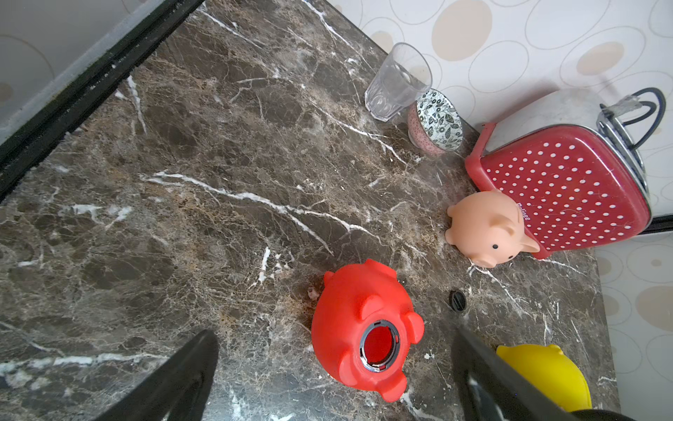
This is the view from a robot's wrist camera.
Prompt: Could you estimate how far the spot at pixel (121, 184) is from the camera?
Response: 24.3 cm

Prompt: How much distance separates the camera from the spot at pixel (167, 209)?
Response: 25.5 cm

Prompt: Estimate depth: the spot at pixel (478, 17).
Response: 44.1 cm

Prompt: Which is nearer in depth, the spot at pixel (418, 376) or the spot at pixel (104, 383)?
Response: The spot at pixel (104, 383)

